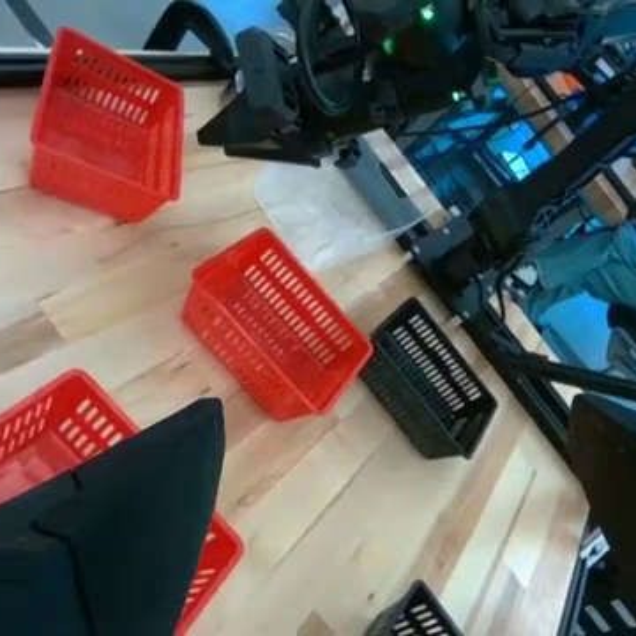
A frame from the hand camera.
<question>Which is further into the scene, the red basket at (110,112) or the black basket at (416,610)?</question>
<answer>red basket</answer>
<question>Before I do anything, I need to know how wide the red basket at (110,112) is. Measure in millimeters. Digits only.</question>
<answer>131</answer>
